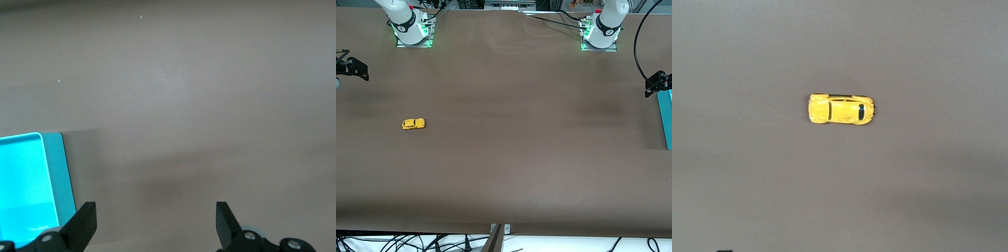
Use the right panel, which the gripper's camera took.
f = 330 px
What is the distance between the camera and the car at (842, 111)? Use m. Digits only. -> 0.521
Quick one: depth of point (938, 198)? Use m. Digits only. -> 0.571
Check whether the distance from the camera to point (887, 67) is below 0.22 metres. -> No
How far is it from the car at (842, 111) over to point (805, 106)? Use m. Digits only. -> 0.072
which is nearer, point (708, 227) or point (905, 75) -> point (905, 75)
